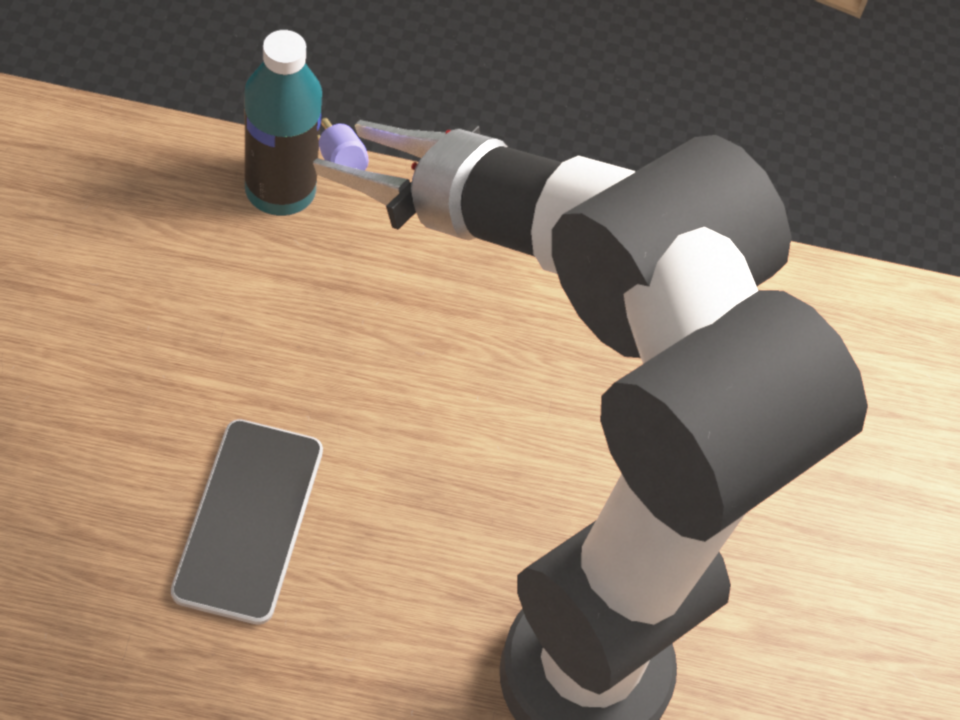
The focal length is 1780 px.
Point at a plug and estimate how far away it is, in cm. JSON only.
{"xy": [342, 146], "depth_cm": 110.1}
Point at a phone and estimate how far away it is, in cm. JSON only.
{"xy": [247, 522], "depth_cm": 125.5}
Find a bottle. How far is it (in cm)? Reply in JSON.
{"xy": [282, 128], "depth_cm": 131.1}
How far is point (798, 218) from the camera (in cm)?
262.3
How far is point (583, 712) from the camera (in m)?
1.181
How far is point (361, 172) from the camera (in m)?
1.086
